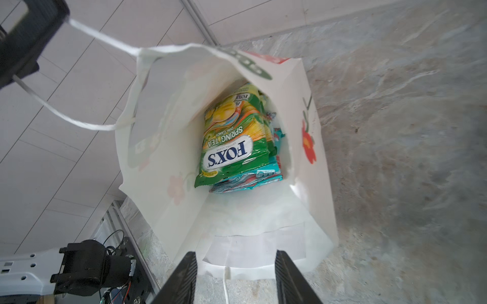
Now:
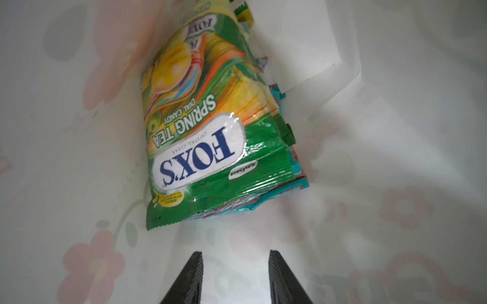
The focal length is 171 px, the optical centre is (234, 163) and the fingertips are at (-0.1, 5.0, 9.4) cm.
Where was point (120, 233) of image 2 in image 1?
[183, 182]
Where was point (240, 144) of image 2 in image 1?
[250, 149]
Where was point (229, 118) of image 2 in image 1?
[247, 137]
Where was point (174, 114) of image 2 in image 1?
[221, 132]
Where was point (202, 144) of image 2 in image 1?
[232, 148]
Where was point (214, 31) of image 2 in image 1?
[247, 100]
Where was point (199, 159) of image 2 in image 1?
[229, 155]
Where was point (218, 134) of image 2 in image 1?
[241, 144]
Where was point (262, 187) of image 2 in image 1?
[256, 169]
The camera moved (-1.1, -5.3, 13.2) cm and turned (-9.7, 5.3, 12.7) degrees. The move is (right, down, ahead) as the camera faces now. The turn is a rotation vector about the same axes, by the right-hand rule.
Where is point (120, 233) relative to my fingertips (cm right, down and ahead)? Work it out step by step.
In image 1: (183, 182)
Lens distortion: small
Without the rotation = (183, 182) rotated by (9.7, -5.3, -12.7) degrees = (168, 166)
Shift in y = 166 - 233 = -67 px
Pixels from centre = 166 - 163 = 3 px
Depth = (focal length × move down - pixels from centre × move ahead) / shift = (171 × (-5.3) - 3 × 13.2) / (-67) = (-906.3 - 39.6) / (-67) = -945.9 / (-67) = 14.1 cm
Right of the camera ≈ -9.4 cm
Down from the camera ≈ 5.4 cm
Offset = (right, down, depth) - fingertips = (-9.4, 5.4, 14.1) - (-0.1, 5.0, 9.4) = (-9.3, 0.4, 4.7) cm
Between the fingers? no
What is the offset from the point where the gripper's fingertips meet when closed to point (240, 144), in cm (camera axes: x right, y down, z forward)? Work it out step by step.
In image 1: (250, 149)
Lens distortion: small
Without the rotation = (250, 149) rotated by (9.7, -5.3, -12.7) degrees = (228, 118)
Shift in y = 118 - 144 = -26 px
Pixels from centre = 118 - 163 = -45 px
Depth = (focal length × move down - pixels from centre × move ahead) / shift = (171 × (-5.3) - (-45) × 13.2) / (-26) = (-906.3 - (-594)) / (-26) = -312.3 / (-26) = 12.0 cm
Right of the camera = (x - centre x) × depth / focal length = (240 - 234) × 12.0 / 171 = 0.4 cm
Down from the camera = (y - centre y) × depth / focal length = (144 - 163) × 12.0 / 171 = -1.3 cm
Offset = (right, down, depth) - fingertips = (0.4, -1.3, 12.0) - (-0.1, 5.0, 9.4) = (0.5, -6.3, 2.6) cm
Between the fingers? no
